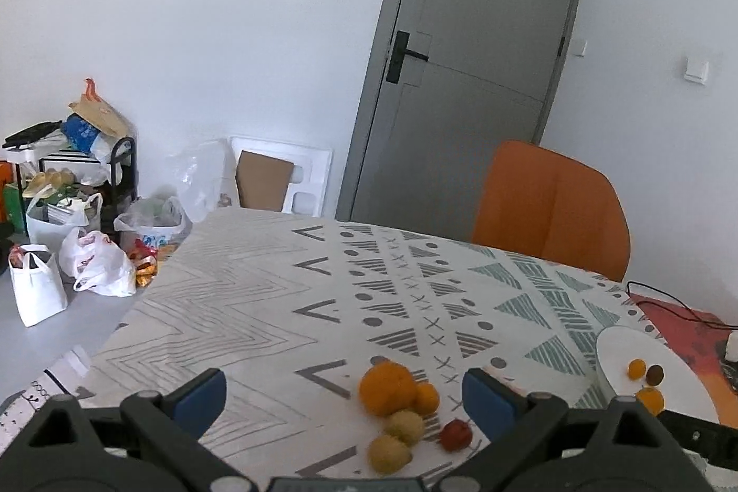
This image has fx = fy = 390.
- The stray orange fruit at [386, 388] width? Measure in cm. Return JSON.
- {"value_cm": 4.2}
- What's the range from the camera to the stray orange fruit at [386, 388]? Measure in cm. Return JSON.
- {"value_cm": 27.4}
- Order the small orange at [427, 402] and the yellow-green fruit at [389, 454] by distance to the camera: which is closest? Return JSON.
- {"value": "yellow-green fruit"}
